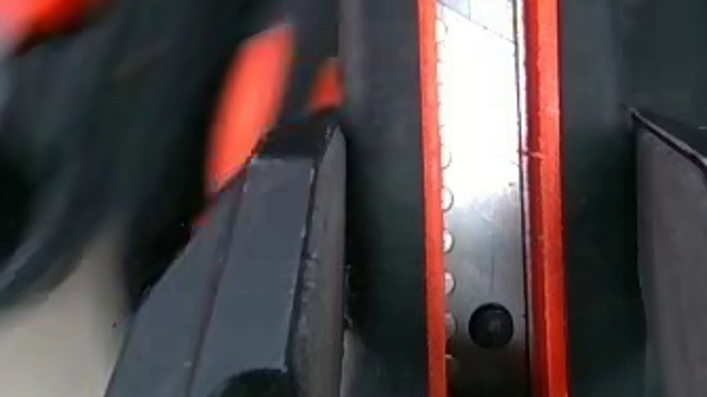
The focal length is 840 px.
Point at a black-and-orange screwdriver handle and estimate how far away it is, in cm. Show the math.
Location: (585, 317)
Endpoints: (527, 101), (620, 99)
Apparent size = sqrt((620 - 527)**2 + (101 - 99)**2) = 93 px
True size ~ 1.1 cm
Depth = focal length * true size / apparent size = 840 * 1.1 / 93 = 9.9 cm
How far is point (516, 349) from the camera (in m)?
0.094
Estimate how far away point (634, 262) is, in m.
0.093
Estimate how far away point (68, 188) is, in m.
0.147
